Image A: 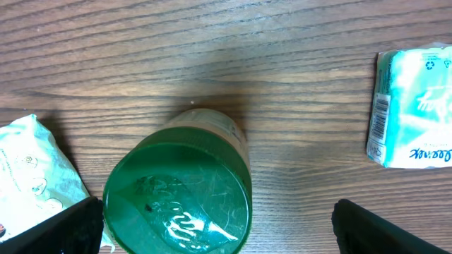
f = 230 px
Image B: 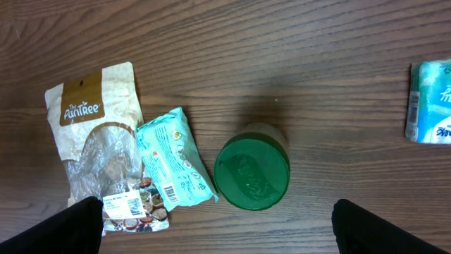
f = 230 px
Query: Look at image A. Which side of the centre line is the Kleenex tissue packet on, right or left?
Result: Right.
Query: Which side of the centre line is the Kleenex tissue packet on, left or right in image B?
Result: Right.
